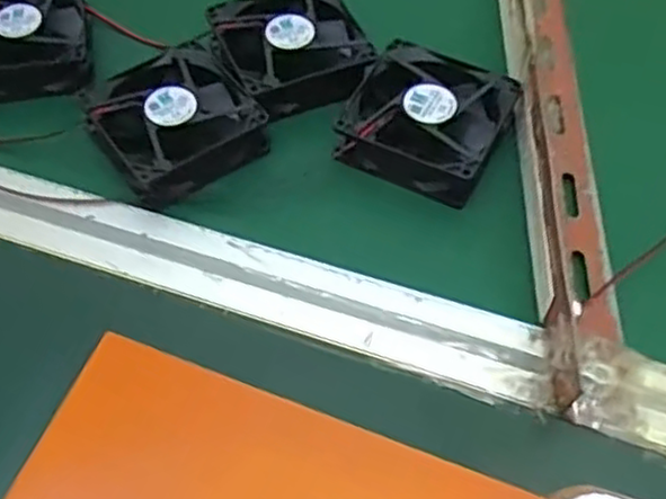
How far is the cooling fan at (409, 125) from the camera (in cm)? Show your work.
Edges: (354, 91), (496, 148)
Real size: about 8.4 cm
Size in the image = sqrt((496 - 354)^2 + (148 - 91)^2) = 153 px
Focal length: about 770 px
Distance from the camera = focal length * real size / size in the image = 770 * 8.4 / 153 = 42.3 cm
